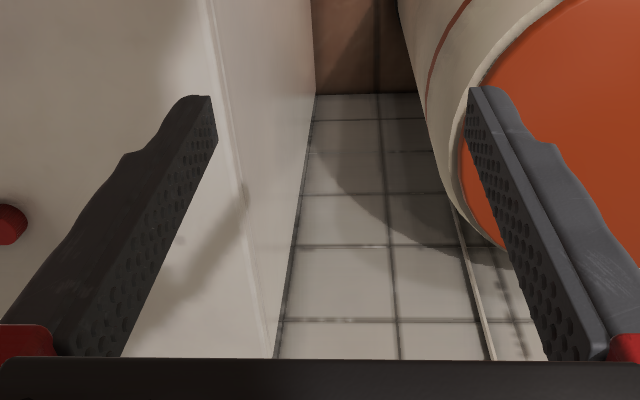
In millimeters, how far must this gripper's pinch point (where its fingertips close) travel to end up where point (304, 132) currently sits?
829

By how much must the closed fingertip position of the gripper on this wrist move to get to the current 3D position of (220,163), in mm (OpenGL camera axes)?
(-89, 3, -263)

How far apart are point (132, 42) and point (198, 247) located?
195 mm

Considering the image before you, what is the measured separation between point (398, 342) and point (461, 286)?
0.14 metres

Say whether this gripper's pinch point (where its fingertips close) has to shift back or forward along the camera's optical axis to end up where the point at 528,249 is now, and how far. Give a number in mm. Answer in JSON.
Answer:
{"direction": "back", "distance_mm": 64}

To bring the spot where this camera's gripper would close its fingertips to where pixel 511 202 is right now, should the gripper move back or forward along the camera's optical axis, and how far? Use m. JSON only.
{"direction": "back", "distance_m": 0.051}

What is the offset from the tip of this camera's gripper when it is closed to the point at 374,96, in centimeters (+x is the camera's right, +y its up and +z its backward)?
(13.0, 22.9, -110.2)

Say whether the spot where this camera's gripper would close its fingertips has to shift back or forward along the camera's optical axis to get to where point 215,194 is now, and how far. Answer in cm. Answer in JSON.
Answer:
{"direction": "forward", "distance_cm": 28.1}

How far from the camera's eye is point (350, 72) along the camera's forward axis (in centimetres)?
125.5

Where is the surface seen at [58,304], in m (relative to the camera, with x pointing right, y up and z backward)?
(-0.045, -0.018, -0.088)

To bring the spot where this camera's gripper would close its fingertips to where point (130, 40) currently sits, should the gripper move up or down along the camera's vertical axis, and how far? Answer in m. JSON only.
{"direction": "up", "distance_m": 0.089}

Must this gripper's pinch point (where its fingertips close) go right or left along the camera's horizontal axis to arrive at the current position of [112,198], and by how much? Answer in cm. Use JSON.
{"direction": "left", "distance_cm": 5.3}

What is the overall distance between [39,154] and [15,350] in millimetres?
409

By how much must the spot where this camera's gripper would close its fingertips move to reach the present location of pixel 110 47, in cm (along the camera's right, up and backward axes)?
(-16.0, 8.5, -21.1)

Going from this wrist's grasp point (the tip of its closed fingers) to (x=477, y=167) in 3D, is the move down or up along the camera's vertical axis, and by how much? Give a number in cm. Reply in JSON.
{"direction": "down", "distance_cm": 1.8}

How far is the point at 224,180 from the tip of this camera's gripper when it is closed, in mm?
286

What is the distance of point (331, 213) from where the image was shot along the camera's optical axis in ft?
2.87

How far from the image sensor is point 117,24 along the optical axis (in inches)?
14.43

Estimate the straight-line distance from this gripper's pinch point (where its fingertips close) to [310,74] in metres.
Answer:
0.99

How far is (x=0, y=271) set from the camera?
51.7 cm
